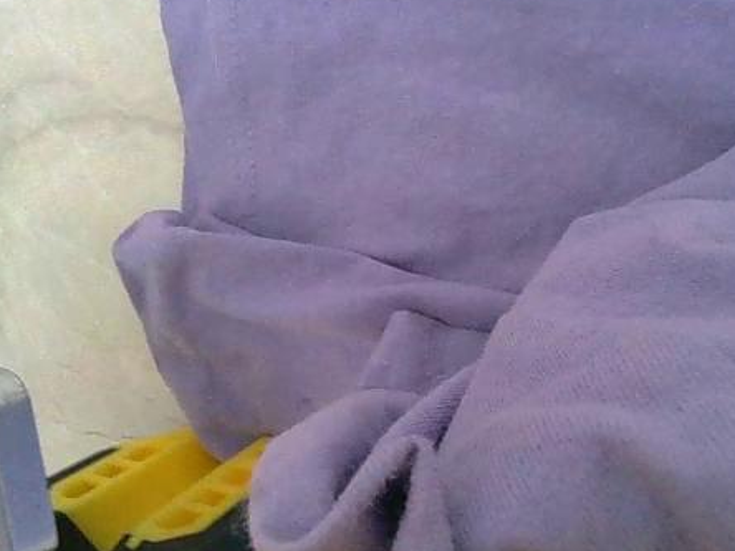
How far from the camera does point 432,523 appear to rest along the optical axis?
0.198 ft

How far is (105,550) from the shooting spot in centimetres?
17.5

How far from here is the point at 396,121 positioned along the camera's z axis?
0.609 ft

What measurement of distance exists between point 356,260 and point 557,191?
2.36 inches

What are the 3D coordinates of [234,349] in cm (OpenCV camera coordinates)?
(-4.1, 2.3, 20.4)

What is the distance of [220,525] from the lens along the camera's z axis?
16.7 centimetres

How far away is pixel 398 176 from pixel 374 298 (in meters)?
0.04

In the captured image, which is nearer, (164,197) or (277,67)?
(277,67)

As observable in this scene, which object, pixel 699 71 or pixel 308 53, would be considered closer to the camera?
pixel 699 71

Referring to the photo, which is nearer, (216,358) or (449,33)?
(449,33)

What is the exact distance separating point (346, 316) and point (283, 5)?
90 mm

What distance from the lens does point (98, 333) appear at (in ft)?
0.80

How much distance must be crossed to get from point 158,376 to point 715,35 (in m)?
0.20

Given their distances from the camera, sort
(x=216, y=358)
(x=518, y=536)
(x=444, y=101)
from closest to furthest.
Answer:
(x=518, y=536) < (x=444, y=101) < (x=216, y=358)

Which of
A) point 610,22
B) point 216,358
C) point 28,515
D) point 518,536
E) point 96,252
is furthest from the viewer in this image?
point 96,252

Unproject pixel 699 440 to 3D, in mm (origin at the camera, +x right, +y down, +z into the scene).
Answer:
(31, 15, 58)

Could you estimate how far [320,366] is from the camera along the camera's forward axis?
0.648 ft

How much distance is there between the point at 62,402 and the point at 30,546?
0.13 meters

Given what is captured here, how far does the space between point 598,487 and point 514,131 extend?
12.9 cm

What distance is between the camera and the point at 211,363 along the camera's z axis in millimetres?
208

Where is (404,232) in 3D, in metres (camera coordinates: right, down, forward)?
(0.011, -0.012, 0.189)

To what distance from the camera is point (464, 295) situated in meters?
0.18

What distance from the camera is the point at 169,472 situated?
208 millimetres
